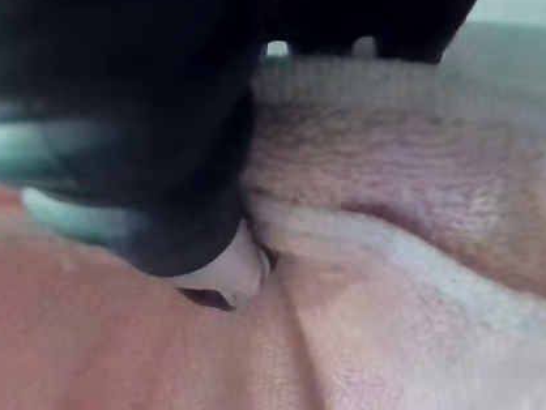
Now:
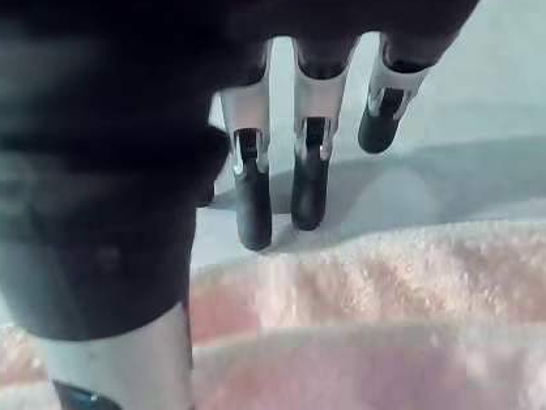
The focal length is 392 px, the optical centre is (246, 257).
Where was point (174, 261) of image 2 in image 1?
on the gripper
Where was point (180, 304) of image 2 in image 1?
on the gripper
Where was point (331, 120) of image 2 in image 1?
moved
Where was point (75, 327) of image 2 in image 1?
on the gripper
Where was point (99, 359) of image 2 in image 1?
moved
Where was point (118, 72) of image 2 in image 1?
on the gripper
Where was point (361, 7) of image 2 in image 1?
on the gripper
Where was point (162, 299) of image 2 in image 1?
on the gripper
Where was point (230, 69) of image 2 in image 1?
on the gripper
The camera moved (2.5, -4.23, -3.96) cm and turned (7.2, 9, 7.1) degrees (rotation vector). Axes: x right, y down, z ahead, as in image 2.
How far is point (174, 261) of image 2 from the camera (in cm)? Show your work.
Match in image 1: it moves with the camera, so can't triangulate
Depth by eye ≈ 6.1 cm
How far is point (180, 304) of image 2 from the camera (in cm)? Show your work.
Match in image 1: it moves with the camera, so can't triangulate
Depth by eye ≈ 6.7 cm
